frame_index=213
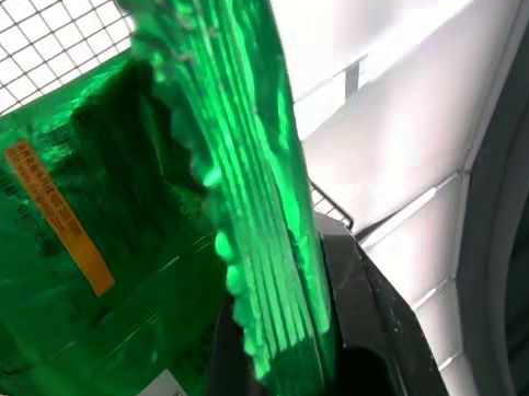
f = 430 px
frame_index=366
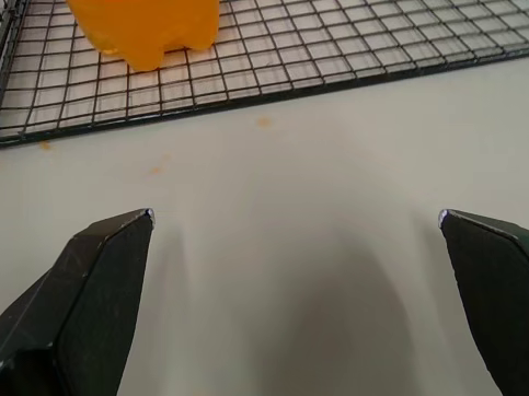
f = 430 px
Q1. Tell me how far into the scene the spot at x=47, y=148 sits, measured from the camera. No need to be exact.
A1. 16cm

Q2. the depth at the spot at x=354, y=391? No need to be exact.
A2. 10cm

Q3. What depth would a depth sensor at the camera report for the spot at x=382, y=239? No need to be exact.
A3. 13cm

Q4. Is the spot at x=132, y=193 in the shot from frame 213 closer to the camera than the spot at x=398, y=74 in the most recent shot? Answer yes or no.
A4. yes

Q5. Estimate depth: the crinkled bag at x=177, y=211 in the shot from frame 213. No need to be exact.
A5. 10cm

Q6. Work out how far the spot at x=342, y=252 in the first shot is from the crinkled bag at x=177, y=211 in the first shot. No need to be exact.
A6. 4cm

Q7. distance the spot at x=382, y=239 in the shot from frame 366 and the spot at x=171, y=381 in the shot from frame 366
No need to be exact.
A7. 7cm

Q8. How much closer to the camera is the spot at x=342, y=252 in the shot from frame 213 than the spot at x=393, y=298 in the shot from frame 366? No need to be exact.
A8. 4cm

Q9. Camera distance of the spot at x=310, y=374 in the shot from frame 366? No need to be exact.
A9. 10cm

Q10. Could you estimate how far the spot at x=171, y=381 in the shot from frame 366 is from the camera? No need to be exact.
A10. 10cm

